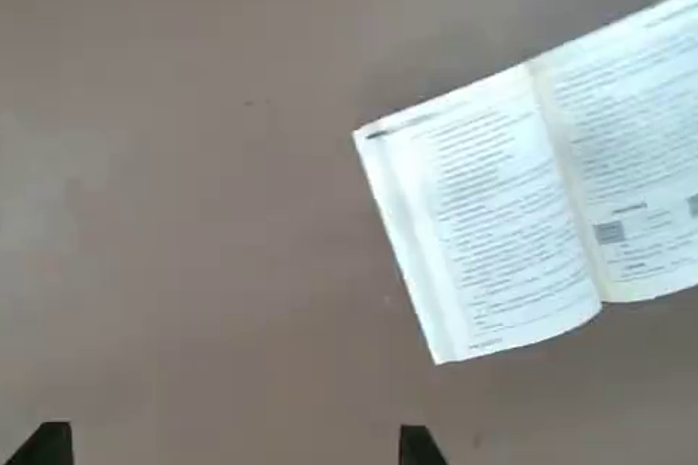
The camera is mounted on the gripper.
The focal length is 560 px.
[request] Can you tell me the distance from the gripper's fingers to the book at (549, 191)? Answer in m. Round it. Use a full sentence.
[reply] The distance separating the book at (549, 191) from the fingertips is 0.43 meters.
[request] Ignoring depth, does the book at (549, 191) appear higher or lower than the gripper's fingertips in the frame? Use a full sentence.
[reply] The book at (549, 191) is higher in the frame.
